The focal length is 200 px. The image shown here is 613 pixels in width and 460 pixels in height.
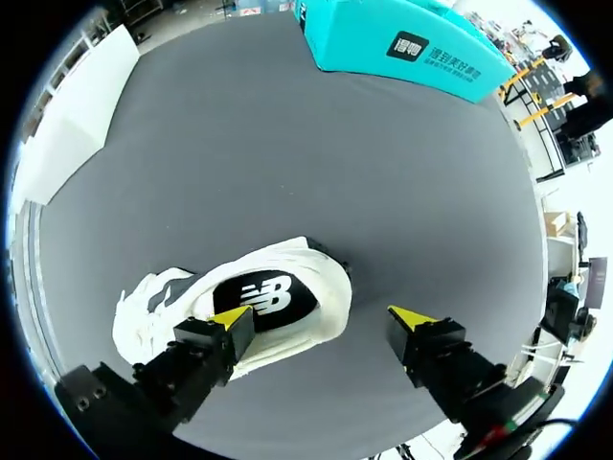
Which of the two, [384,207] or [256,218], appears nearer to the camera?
[256,218]

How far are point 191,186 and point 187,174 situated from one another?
17 mm

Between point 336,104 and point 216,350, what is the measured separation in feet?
0.934

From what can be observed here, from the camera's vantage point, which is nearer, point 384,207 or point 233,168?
point 233,168

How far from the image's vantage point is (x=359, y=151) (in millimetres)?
229

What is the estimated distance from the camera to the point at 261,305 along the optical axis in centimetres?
16.4

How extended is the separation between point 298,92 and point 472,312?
0.429 meters

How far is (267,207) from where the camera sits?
0.680 ft

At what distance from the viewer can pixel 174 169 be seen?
0.625 feet

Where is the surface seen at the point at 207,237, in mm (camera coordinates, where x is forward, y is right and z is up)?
(195, -124, -1)

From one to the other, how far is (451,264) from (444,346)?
22.5 centimetres

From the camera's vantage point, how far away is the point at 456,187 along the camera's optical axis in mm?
253

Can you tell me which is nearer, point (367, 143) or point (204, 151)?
point (204, 151)

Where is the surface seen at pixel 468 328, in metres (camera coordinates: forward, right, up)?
(0.243, 0.247, -0.154)

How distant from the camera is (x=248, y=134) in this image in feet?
0.682

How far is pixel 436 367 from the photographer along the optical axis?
0.053m

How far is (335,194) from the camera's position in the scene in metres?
0.220

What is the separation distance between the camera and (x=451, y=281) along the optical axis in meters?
0.240

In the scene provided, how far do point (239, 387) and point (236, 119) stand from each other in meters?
0.338

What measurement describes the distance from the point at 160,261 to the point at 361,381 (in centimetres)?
29.3

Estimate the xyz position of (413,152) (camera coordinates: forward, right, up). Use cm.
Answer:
(24.3, 12.9, 11.6)
